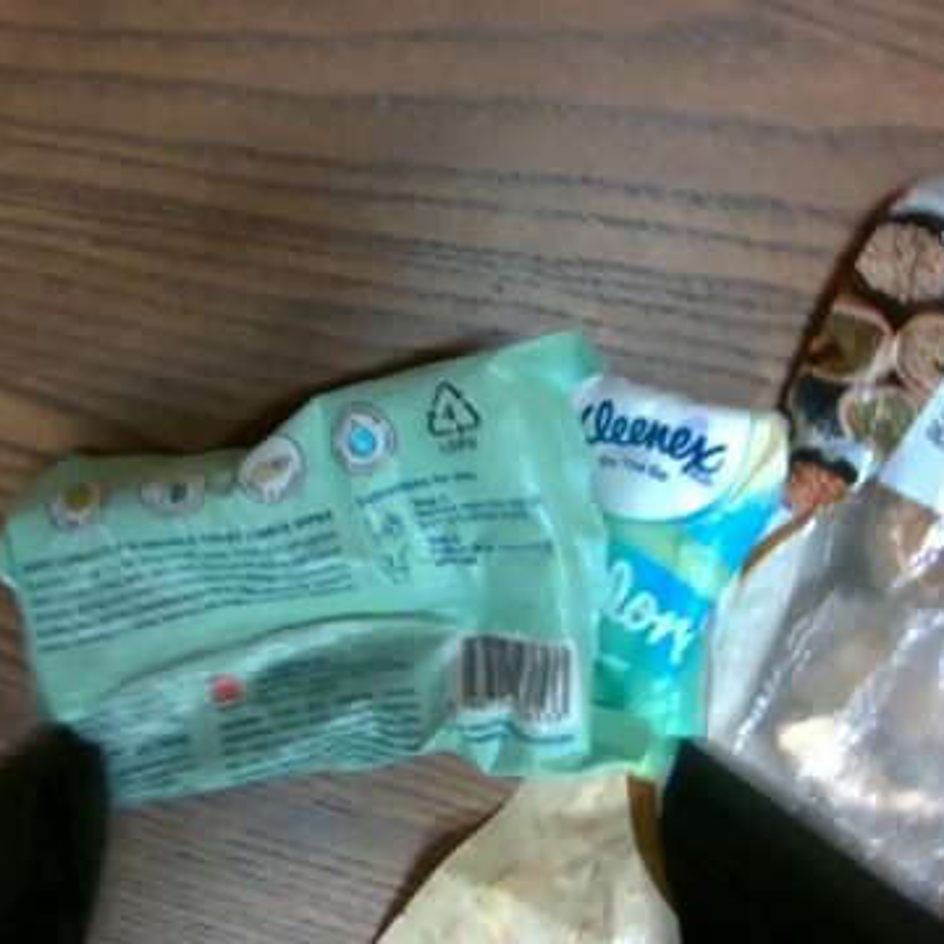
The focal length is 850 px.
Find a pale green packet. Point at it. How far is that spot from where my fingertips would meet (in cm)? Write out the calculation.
Where the fingertips would meet: at (368, 776), depth ≈ 9.5 cm
Pale green packet: at (310, 601), depth ≈ 15.9 cm
Forward = object depth - fingertip depth = 15.9 - 9.5 = 6.4 cm
Right of the fingertips ≈ -1.1 cm
Down from the fingertips ≈ -1.0 cm
Distance = sqrt(forward^2 + right^2 + down^2) = sqrt(6.4^2 + (-1.1)^2 + (-1.0)^2) = 6.6 cm
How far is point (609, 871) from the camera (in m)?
0.189
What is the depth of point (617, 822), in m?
0.194
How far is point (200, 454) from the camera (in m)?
0.170
